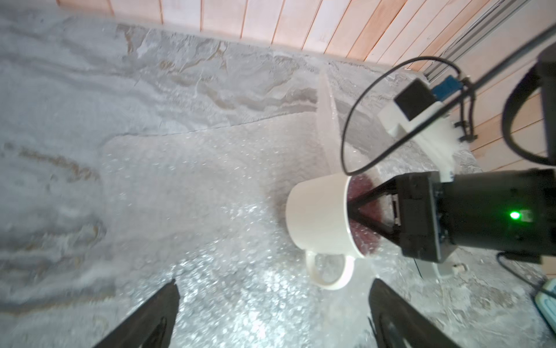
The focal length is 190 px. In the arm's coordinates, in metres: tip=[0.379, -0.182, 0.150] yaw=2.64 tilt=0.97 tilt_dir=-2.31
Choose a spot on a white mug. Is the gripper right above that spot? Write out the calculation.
White mug: at (317, 222)
Going straight down, the gripper lands at: (232, 283)
Gap right in the picture ≈ 0.069 m
Gap up in the picture ≈ 0.051 m
Picture right, in the arm's axes = (cos(yaw), sin(yaw)) = (cos(2.64), sin(2.64)) = (-0.877, 0.481)
Picture up, in the arm's axes = (-sin(yaw), cos(yaw)) = (-0.481, -0.877)
Move = gap right × picture right + gap up × picture up = 0.069 × (-0.877, 0.481) + 0.051 × (-0.481, -0.877) = (-0.085, -0.012) m
Target = tip + move = (0.379, -0.182) + (-0.085, -0.012) = (0.294, -0.194) m
Distance to move = √((-0.085)² + (-0.012)²) = 0.086 m
Lined up (within 0.02 m)? 0.086 ≥ 0.02, so no
